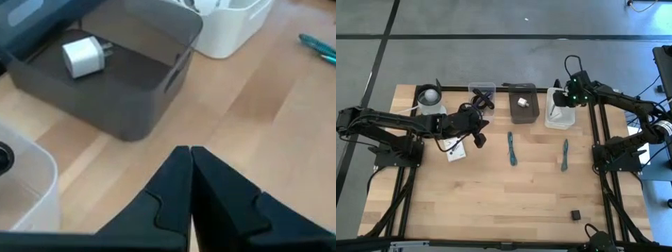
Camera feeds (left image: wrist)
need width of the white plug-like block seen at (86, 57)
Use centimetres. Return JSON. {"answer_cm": 4.7}
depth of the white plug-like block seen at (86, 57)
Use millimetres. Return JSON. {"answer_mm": 385}
